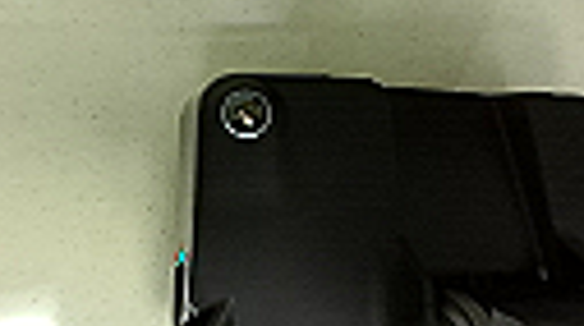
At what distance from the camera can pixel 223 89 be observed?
1.481 feet

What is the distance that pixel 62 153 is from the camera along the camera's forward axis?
2.245 ft

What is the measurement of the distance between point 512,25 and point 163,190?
2.657 feet

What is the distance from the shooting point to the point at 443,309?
39.0 cm

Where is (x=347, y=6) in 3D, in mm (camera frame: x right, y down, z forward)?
(110, -313, 819)

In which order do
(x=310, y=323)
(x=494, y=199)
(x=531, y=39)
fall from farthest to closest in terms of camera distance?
(x=531, y=39) > (x=494, y=199) > (x=310, y=323)

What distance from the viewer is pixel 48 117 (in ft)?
2.257

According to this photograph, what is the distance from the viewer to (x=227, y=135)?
1.458 ft

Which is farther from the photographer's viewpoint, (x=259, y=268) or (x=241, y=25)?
(x=241, y=25)

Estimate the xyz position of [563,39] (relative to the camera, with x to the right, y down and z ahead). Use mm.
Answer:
(614, -282, 928)

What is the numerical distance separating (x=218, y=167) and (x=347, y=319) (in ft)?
0.654

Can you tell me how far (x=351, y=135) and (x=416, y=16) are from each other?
507mm

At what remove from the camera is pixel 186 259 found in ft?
1.386

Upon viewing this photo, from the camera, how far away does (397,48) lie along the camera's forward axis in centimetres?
83.1

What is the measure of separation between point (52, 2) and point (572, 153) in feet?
2.732

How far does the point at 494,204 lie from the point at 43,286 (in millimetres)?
661

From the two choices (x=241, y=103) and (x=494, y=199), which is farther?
(x=494, y=199)

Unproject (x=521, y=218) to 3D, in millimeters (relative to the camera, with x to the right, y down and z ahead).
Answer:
(283, 68, 517)

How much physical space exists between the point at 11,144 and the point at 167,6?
348 millimetres

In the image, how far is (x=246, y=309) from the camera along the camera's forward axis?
41.4 cm

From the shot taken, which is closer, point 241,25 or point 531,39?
point 241,25

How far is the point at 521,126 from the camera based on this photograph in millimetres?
534

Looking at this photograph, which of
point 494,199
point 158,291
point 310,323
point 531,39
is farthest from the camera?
point 531,39
